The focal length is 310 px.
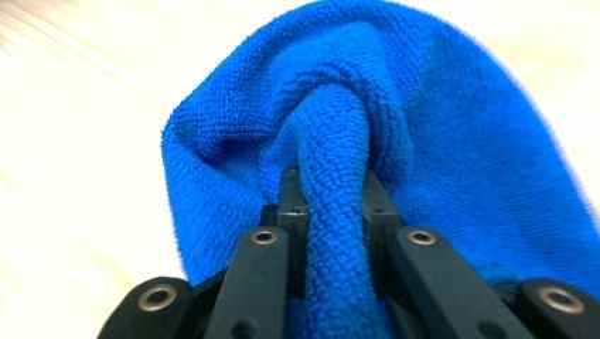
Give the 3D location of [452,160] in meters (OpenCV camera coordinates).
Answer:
(0.062, -0.004, 0.124)

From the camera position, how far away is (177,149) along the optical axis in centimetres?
12.2

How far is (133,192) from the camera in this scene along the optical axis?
149mm

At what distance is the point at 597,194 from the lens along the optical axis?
0.428 feet

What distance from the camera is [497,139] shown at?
0.12 m

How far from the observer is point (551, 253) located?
9.6 cm

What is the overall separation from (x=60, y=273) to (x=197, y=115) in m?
0.09

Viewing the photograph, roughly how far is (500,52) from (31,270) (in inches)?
10.61

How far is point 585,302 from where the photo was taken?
0.05 m

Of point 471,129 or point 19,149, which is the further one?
point 19,149

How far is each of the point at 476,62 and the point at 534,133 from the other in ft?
0.11

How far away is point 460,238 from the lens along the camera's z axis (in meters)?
0.11

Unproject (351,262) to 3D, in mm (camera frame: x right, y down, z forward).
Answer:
(12, 21, 71)

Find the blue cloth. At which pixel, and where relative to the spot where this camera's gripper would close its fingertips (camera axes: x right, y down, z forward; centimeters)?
(333, 212), offset (0.0, 0.4, -3.5)

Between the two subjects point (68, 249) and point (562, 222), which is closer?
point (562, 222)

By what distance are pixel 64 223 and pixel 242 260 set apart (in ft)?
0.42

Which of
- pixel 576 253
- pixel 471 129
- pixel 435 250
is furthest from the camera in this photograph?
pixel 471 129

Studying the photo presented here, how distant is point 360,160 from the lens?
8.8cm
